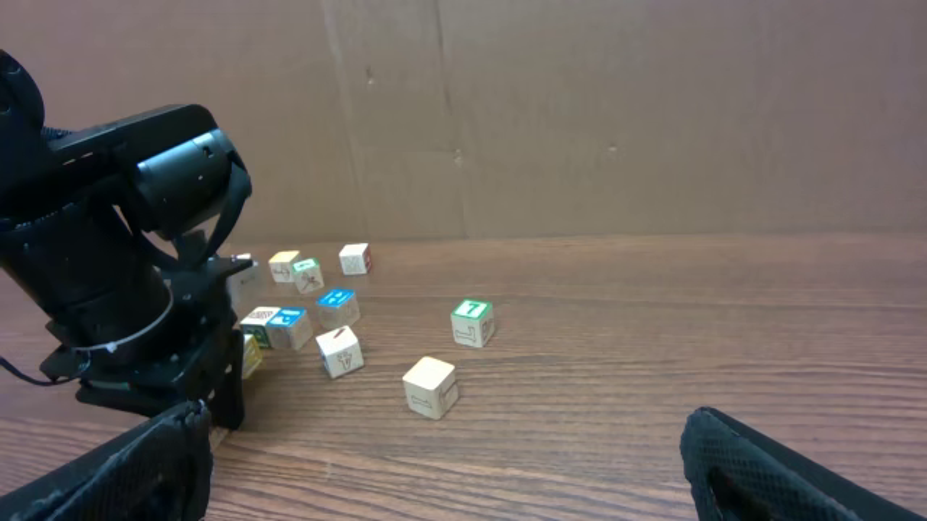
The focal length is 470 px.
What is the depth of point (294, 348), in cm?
45.3
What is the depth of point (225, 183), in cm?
28.2
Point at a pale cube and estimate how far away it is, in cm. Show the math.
Pixel: (429, 381)
Edges: (411, 408), (453, 366)
Span in the image = sqrt((453 - 411)^2 + (408 - 366)^2) = 59 px
Actual span ≈ 4.6 cm
Distance from the camera = focal length * actual span / span in the image = 470 * 4.6 / 59 = 36.6 cm
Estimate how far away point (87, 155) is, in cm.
23.6
